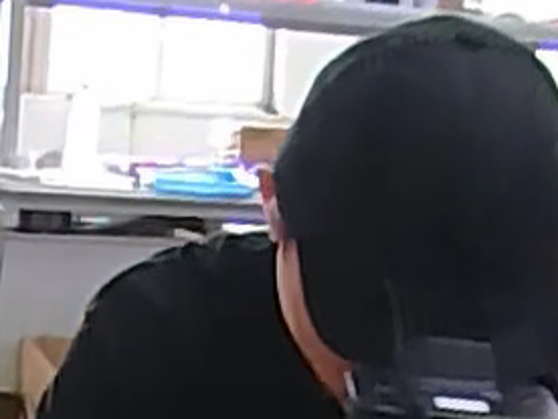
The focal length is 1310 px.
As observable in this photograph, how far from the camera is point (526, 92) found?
0.818 m

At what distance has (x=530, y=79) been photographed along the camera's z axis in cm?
80.2

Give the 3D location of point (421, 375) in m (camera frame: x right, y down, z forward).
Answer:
(0.073, 0.086, 0.687)

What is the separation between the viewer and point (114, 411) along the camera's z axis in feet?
3.099

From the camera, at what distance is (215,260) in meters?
0.941

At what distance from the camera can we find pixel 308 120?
2.642 feet

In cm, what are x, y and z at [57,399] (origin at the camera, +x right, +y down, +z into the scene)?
(-16.0, 13.7, 94.5)

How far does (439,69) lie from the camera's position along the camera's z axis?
0.765 meters

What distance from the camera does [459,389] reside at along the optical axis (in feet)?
2.184

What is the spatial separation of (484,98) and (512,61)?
0.037m

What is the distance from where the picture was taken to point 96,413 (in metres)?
0.947

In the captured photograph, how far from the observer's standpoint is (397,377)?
2.250 ft

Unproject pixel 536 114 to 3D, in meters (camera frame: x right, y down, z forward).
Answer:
(0.166, -0.062, 0.856)
